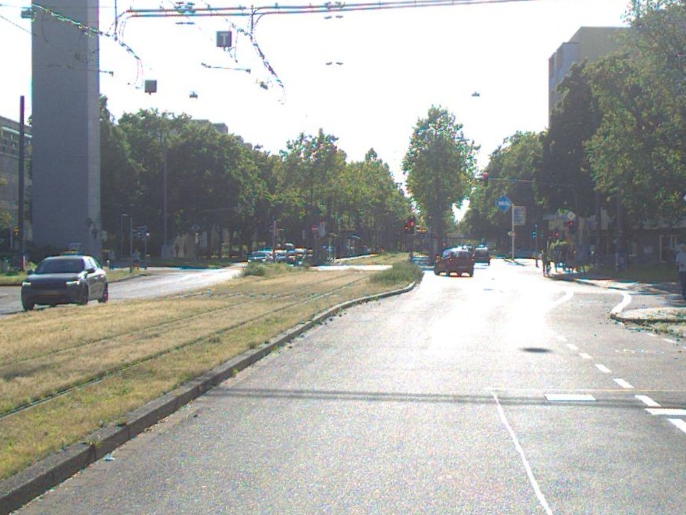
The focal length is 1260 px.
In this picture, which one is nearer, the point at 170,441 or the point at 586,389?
the point at 170,441

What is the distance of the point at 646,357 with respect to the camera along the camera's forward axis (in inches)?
723

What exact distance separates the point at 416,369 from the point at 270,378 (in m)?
2.21

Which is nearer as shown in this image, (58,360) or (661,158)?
(58,360)

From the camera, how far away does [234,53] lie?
26173mm

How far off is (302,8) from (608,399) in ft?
60.6

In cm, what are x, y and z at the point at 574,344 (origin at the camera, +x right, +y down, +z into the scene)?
(388, 140, 2097)

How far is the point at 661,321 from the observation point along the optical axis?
28293 millimetres

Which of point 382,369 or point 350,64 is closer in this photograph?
point 382,369

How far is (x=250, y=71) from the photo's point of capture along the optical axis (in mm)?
29729

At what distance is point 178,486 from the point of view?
8273mm

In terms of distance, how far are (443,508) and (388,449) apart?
7.42ft

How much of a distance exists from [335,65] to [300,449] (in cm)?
2111

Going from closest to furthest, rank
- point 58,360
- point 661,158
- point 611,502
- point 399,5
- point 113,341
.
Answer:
point 611,502 → point 58,360 → point 113,341 → point 399,5 → point 661,158

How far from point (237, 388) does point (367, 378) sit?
1.84 meters

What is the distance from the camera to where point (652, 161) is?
5378 centimetres

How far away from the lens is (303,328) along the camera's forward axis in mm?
23073

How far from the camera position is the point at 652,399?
12.9 metres

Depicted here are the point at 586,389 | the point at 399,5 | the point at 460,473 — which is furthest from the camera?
the point at 399,5

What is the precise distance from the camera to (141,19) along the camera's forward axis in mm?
30501

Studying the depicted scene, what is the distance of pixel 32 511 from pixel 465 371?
9.17 m

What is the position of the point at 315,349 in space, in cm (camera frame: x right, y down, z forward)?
(-42, 135, 1964)

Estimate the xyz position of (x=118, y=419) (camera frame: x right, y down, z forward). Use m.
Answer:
(-1.82, 1.25, 10.51)
